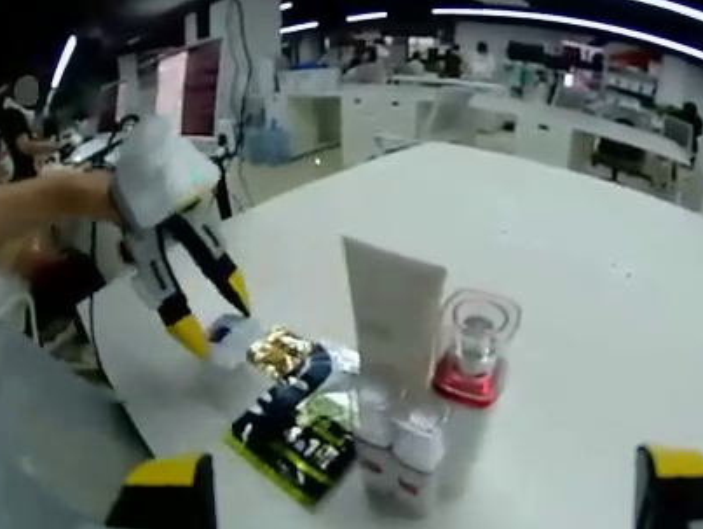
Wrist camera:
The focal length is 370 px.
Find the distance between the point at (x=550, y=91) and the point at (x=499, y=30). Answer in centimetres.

135.0 cm.

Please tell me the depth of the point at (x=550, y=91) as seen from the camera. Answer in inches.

143.3 in.

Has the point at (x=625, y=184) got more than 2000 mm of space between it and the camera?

Yes.

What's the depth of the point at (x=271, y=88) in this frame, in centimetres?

363.2 cm.

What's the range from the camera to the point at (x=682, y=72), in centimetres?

285.7 cm.

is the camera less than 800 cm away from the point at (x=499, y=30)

Yes.

